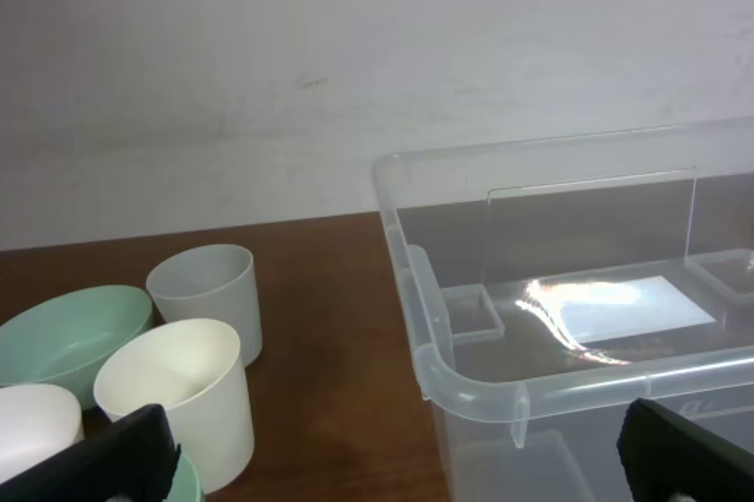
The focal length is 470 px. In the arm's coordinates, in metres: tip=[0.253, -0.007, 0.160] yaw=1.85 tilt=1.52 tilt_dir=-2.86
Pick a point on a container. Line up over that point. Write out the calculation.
Container: at (624, 272)
Where the gripper would land: below the image
Error right in the image: about 0.203 m
Error up in the image: about 0.318 m
Image right, in the arm's axes = (cos(yaw), sin(yaw)) = (cos(1.85), sin(1.85)) = (-0.276, 0.961)
Image up, in the arm's axes = (-sin(yaw), cos(yaw)) = (-0.961, -0.276)
Move = error right * image right + error up * image up = 0.203 * (-0.276, 0.961) + 0.318 * (-0.961, -0.276) = (-0.362, 0.107) m
New position = tip + move = (0.253, -0.007) + (-0.362, 0.107) = (-0.109, 0.100) m
Length of the move = sqrt((-0.362)^2 + 0.107^2) = 0.377 m
Lined up before the move (within 0.02 m)? 0.377 >= 0.02, so no
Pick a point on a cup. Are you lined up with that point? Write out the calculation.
Cup: at (222, 290)
Where the gripper would land: below the image
Error right in the image: about -0.131 m
Error up in the image: about 0.208 m
Image right, in the arm's axes = (cos(yaw), sin(yaw)) = (cos(1.85), sin(1.85)) = (-0.276, 0.961)
Image up, in the arm's axes = (-sin(yaw), cos(yaw)) = (-0.961, -0.276)
Move = error right * image right + error up * image up = -0.131 * (-0.276, 0.961) + 0.208 * (-0.961, -0.276) = (-0.164, -0.183) m
New position = tip + move = (0.253, -0.007) + (-0.164, -0.183) = (0.089, -0.190) m
Length of the move = sqrt((-0.164)^2 + (-0.183)^2) = 0.246 m
Lined up (within 0.02 m)? 0.246 >= 0.02, so no
